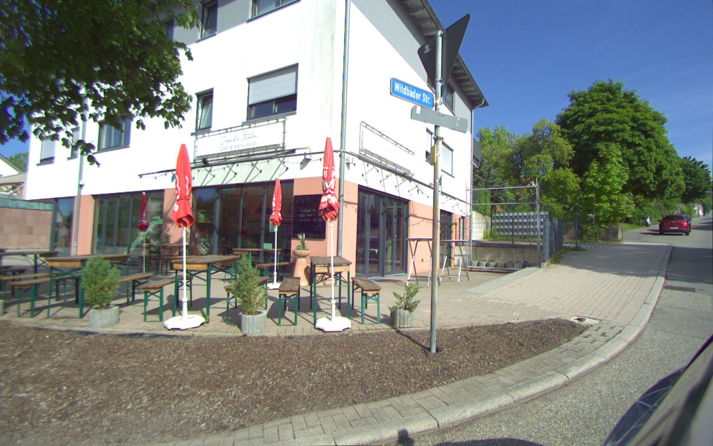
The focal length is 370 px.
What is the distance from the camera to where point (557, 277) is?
8.70m

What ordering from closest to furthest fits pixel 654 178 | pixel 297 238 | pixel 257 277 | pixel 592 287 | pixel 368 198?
pixel 592 287
pixel 297 238
pixel 257 277
pixel 368 198
pixel 654 178

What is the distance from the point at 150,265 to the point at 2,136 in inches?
265

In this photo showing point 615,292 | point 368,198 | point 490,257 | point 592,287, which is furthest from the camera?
point 490,257

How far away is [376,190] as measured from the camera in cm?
1064

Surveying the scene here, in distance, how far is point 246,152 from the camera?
10.1m

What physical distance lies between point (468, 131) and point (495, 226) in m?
21.9

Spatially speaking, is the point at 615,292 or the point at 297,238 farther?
the point at 297,238

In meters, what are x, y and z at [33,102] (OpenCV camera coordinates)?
(-5.28, -1.86, 6.12)

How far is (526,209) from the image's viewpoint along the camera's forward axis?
25.6 metres

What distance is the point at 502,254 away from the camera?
16.1m

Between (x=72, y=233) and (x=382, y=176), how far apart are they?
1329 centimetres

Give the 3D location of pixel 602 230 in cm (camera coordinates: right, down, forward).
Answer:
(1379, 65, 2027)

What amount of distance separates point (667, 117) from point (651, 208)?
27.5 metres

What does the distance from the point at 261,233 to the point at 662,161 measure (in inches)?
1099

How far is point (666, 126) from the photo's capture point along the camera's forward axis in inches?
1031

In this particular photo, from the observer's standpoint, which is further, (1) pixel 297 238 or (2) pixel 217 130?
(2) pixel 217 130

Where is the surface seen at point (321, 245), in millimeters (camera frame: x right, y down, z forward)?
(-705, 602, 8593)

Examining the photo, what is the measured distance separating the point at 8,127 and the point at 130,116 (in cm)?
200

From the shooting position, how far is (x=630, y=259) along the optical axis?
12.0 meters

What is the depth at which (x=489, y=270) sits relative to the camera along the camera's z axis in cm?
1453

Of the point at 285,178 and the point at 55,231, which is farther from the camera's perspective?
the point at 55,231

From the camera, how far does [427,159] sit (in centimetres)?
1411
